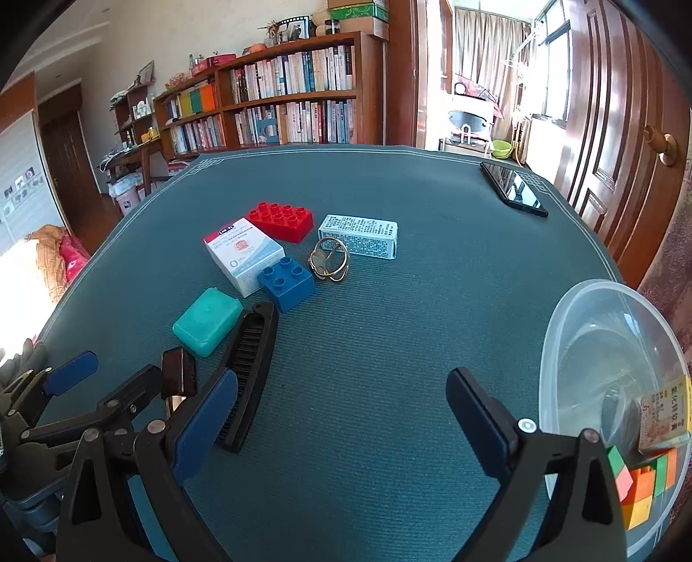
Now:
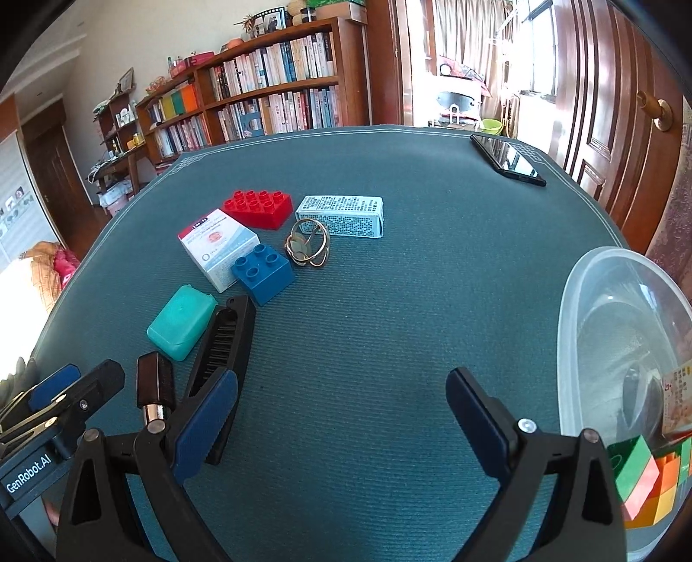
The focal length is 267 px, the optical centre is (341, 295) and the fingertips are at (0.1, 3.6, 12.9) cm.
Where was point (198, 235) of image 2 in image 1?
[225, 242]
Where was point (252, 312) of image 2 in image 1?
[276, 318]
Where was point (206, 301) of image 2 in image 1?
[232, 305]
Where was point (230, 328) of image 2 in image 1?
[256, 331]
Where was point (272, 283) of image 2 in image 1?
[296, 293]
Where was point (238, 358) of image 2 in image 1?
[264, 358]
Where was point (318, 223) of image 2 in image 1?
[339, 242]
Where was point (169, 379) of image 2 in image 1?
[192, 373]
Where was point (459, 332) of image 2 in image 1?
[458, 348]
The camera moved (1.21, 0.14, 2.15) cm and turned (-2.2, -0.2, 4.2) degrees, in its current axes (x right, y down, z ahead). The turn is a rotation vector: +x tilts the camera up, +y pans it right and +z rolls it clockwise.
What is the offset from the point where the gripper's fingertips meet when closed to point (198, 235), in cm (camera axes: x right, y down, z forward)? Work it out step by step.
Match in image 1: (225, 242)
Lens distortion: too large to triangulate
Depth by eye ≈ 19.1 cm
Right of the camera ≈ -11.6 cm
Down from the camera ≈ -4.9 cm
From the fingertips = (right, down, depth) − fingertips = (-11.6, -4.9, 19.1) − (0.1, 3.6, 12.9) = (-11.7, -8.5, 6.2) cm
Is that point where the fingertips would close? no
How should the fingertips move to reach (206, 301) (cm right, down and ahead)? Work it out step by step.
Match in image 1: (232, 305)
Lens distortion: too large to triangulate
Depth by eye ≈ 15.9 cm
Right of the camera ≈ -8.9 cm
Down from the camera ≈ 0.4 cm
From the fingertips = (right, down, depth) − fingertips = (-8.9, 0.4, 15.9) − (0.1, 3.6, 12.9) = (-9.0, -3.2, 3.0) cm
Is that point where the fingertips would close? no
